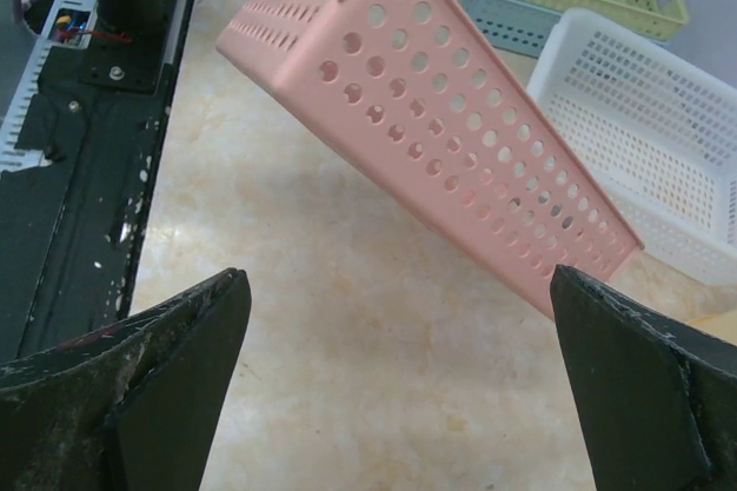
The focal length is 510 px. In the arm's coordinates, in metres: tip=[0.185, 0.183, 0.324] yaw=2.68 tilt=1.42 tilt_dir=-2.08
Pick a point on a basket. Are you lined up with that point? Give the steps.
Basket: pixel (354, 40)
Where the gripper would land if lowered straight down: (286, 433)
Gap right in the image ~ -0.018 m (measured parallel to the ground, though from here the point appears right of the landing spot)
Gap up in the image ~ 0.112 m
Image right, in the arm's axes = (cos(yaw), sin(yaw)) = (cos(2.68), sin(2.68)) = (-0.895, 0.445)
Image up, in the arm's axes = (-sin(yaw), cos(yaw)) = (-0.445, -0.895)
Move = gap right * image right + gap up * image up = -0.018 * (-0.895, 0.445) + 0.112 * (-0.445, -0.895) = (-0.034, -0.108) m
Target = tip + move = (0.185, 0.183) + (-0.034, -0.108) = (0.151, 0.075) m
Length of the move = sqrt((-0.034)**2 + (-0.108)**2) = 0.113 m
Lined up (within 0.02 m)? 0.113 >= 0.02, so no
